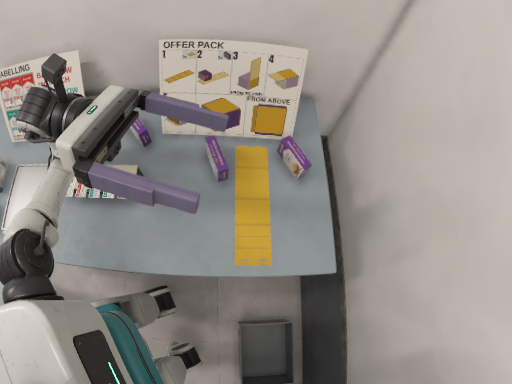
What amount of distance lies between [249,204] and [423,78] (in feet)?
1.94

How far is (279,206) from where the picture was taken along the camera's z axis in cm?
75.1

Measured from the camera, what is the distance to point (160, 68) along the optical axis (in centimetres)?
65.2

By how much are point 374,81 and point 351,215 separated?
1.617 feet

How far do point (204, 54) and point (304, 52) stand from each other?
28.1 centimetres

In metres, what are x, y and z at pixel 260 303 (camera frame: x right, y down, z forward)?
(0.027, 0.658, 1.437)

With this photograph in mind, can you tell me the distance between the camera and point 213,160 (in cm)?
69.7

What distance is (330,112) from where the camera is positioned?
1.01m

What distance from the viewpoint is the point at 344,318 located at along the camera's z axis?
89.4cm

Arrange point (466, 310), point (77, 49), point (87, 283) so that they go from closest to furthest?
1. point (466, 310)
2. point (77, 49)
3. point (87, 283)

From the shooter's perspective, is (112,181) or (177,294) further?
(177,294)

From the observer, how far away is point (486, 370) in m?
0.27

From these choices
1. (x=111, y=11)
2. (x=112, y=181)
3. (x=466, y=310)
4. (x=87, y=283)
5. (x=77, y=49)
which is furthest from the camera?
(x=87, y=283)

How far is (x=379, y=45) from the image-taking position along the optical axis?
0.67 m

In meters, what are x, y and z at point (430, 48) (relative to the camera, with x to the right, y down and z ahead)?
(0.430, -0.353, 0.469)

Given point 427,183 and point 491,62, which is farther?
point 427,183

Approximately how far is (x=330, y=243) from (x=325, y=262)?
59mm

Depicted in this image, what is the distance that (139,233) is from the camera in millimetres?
669

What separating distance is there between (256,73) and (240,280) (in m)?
1.17

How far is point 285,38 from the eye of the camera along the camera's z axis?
2.217 ft

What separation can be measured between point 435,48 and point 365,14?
0.757 feet

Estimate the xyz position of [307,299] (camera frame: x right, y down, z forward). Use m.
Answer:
(0.289, 0.604, 1.354)

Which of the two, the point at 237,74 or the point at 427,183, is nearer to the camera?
the point at 427,183
